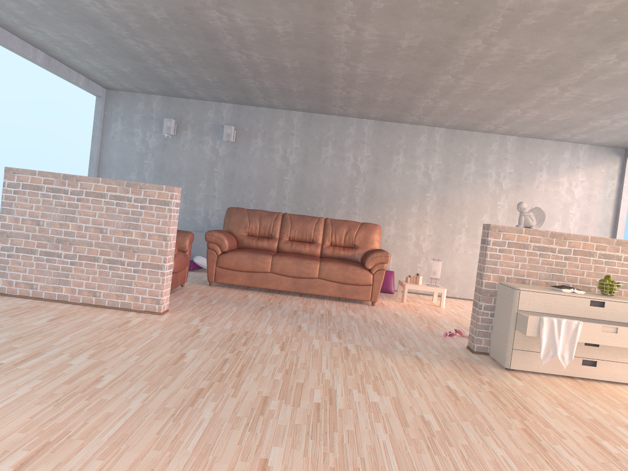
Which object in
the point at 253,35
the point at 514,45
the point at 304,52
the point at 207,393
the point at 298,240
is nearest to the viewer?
the point at 207,393

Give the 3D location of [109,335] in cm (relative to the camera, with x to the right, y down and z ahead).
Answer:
(-136, 67, 362)

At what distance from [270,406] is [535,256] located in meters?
2.71

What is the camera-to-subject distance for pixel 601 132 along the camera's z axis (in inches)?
277

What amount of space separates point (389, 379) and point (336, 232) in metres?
3.77

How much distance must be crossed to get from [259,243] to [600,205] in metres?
5.02

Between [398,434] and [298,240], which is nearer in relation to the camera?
[398,434]

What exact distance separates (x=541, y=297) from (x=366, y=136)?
4.59 meters

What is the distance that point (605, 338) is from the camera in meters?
3.71

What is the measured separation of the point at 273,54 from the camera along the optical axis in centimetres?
530

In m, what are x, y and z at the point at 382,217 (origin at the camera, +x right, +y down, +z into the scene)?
(1.02, -0.27, 8.03)

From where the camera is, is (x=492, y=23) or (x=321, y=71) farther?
(x=321, y=71)

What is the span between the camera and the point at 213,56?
5.62 meters

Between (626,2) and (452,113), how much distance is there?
3.59 m

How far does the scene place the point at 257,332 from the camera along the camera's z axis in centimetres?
423

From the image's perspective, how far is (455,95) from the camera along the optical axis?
6018 mm

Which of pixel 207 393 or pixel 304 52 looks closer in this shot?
pixel 207 393

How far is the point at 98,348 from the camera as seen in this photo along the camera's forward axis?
3298mm

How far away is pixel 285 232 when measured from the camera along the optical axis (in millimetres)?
7013

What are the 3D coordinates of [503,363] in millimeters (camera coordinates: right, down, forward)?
(1392, 945, 4001)

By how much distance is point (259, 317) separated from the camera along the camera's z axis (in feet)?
15.9

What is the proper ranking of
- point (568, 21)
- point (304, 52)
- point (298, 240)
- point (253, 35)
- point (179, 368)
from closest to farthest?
1. point (179, 368)
2. point (568, 21)
3. point (253, 35)
4. point (304, 52)
5. point (298, 240)

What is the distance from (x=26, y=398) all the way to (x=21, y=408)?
12 cm
